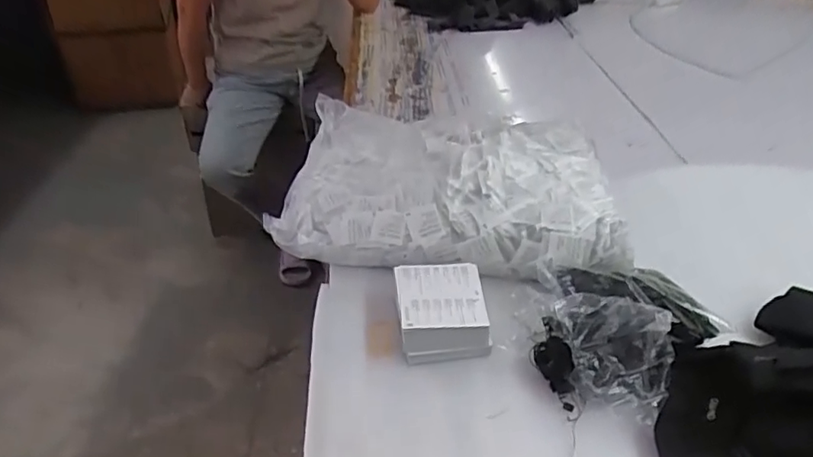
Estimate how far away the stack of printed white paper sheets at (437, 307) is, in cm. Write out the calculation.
Edge pixels: (436, 264), (447, 361)
Physical span ≈ 10.7 cm
Span in the image = √((447 - 436)² + (361 - 264)²) = 98 px
Focal length ≈ 580 px
Distance from the camera = focal length × physical span / span in the image = 580 × 10.7 / 98 = 63.3 cm
